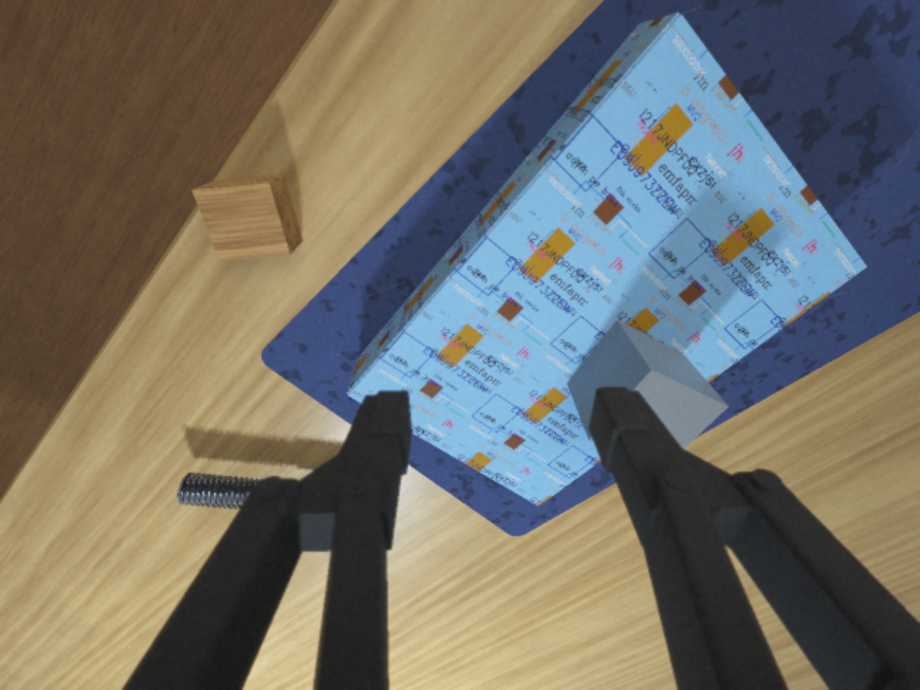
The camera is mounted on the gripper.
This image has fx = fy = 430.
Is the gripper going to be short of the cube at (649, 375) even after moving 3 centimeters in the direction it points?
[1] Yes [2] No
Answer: 1
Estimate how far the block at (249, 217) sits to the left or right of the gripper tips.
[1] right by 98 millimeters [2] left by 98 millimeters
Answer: 2
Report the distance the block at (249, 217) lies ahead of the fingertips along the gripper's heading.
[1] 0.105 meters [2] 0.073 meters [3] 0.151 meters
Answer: 1
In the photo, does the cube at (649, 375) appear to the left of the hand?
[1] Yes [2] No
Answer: 2
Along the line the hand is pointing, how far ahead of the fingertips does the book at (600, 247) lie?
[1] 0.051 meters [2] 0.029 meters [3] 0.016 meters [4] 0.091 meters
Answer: 4
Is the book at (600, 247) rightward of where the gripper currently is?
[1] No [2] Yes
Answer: 2
